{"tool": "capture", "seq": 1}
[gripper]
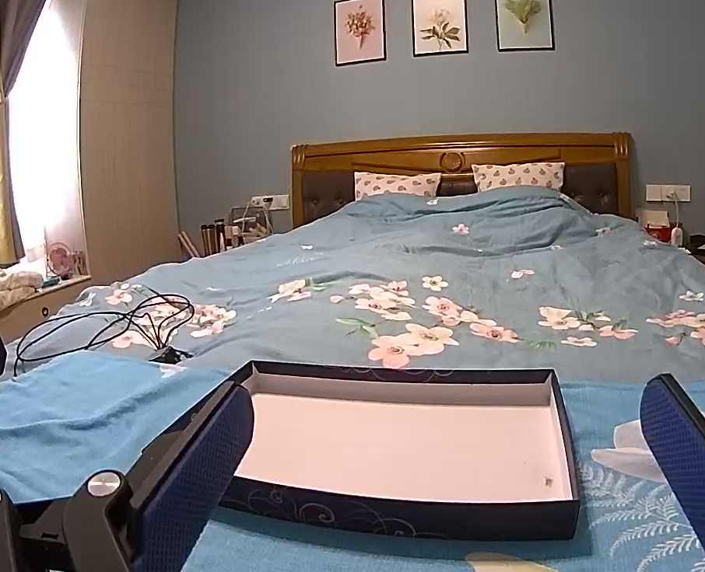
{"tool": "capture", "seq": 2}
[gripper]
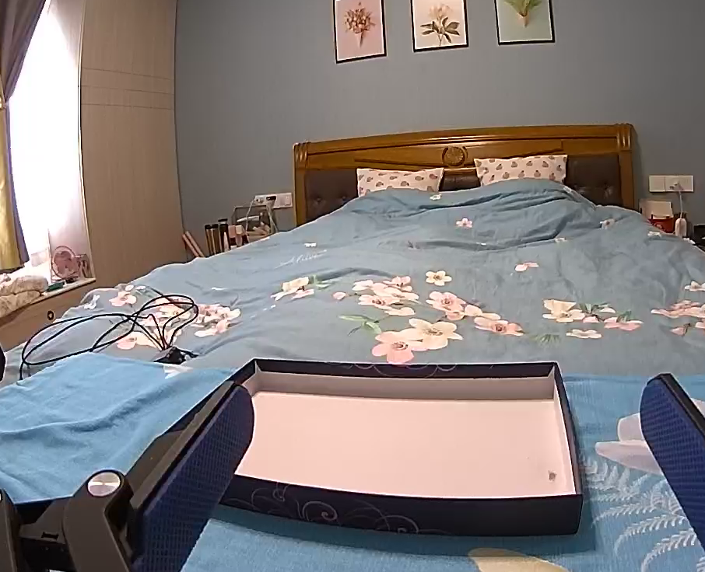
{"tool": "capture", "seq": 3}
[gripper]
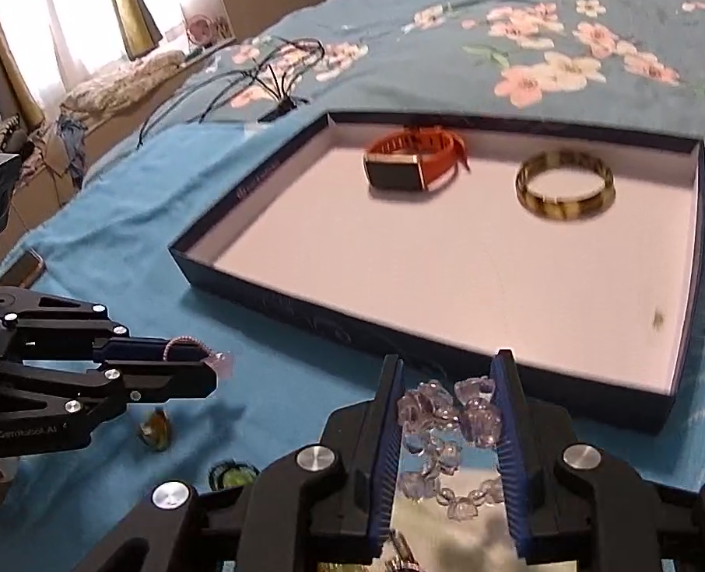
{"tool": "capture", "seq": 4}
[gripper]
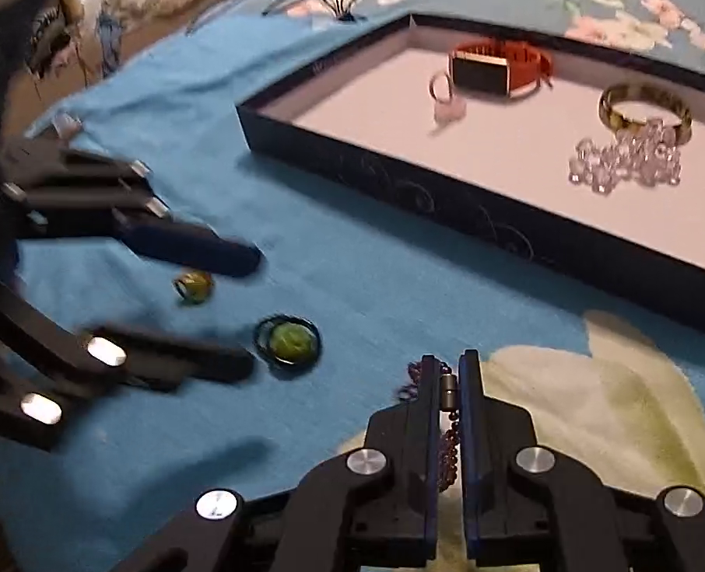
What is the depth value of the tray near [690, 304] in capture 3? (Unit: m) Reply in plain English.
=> Approximately 0.16 m.
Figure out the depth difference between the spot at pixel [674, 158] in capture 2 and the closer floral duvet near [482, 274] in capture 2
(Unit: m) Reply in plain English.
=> Approximately 0.85 m.
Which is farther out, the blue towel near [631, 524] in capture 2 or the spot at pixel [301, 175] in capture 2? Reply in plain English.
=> Farther: the spot at pixel [301, 175] in capture 2
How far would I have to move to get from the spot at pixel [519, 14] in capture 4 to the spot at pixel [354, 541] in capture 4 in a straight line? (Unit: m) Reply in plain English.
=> Best guess: 0.61 m.
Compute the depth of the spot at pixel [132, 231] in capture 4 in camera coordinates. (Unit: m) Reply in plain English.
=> The depth is 0.17 m.
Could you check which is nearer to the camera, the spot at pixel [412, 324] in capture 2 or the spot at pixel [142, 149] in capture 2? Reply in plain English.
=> The spot at pixel [412, 324] in capture 2 sits closer.
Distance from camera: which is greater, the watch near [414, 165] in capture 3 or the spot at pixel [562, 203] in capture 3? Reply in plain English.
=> That would be the watch near [414, 165] in capture 3.
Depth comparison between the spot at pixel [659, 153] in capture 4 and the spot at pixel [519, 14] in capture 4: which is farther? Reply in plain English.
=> My answer is the spot at pixel [519, 14] in capture 4.
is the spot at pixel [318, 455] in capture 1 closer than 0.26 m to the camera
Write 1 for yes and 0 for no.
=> 0
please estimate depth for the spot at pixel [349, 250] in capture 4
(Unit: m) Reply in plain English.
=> Roughly 0.22 m.
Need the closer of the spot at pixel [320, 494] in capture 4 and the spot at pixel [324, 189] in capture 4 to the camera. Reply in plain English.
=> The spot at pixel [320, 494] in capture 4 is nearer.
